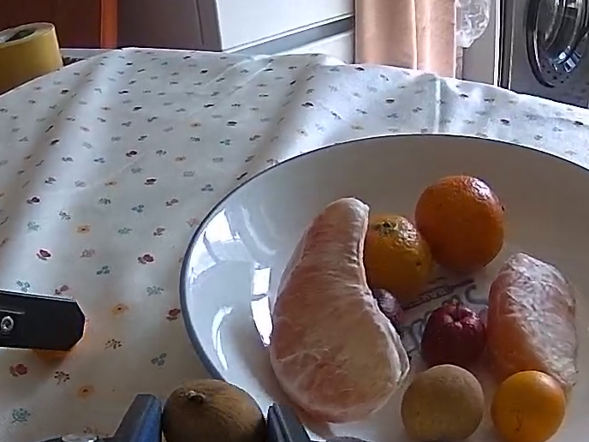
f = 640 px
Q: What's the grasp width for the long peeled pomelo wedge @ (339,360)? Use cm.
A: I'd estimate 3.9 centimeters.
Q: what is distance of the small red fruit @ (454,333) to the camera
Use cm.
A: Its depth is about 21.9 centimeters.
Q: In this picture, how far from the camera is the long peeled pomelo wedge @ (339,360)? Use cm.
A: Close to 20.3 centimeters.
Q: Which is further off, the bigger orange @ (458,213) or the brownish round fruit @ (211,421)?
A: It's the bigger orange.
